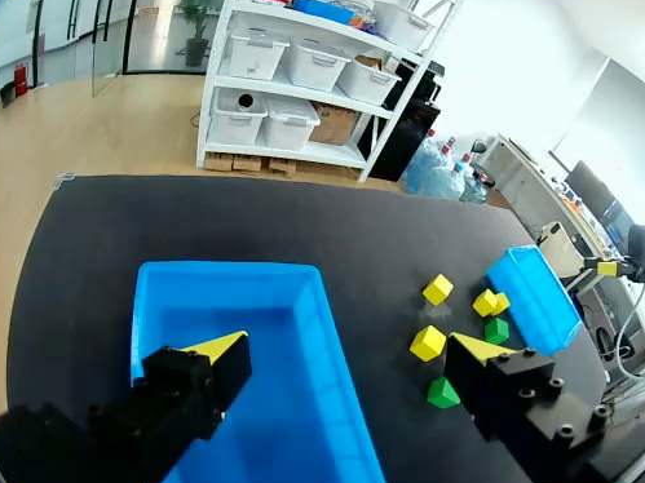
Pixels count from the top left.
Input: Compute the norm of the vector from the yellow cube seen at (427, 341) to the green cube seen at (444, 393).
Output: Approximately 6.8cm
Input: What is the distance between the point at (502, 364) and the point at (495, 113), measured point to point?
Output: Approximately 295.7cm
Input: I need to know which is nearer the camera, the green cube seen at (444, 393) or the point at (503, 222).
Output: The green cube seen at (444, 393)
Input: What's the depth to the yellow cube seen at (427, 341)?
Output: Approximately 29.4cm
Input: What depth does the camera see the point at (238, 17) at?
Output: Approximately 117.6cm
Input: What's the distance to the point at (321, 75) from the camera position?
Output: Approximately 124.6cm
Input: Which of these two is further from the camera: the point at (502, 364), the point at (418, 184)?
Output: The point at (418, 184)
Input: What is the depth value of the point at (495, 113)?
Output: Approximately 210.6cm
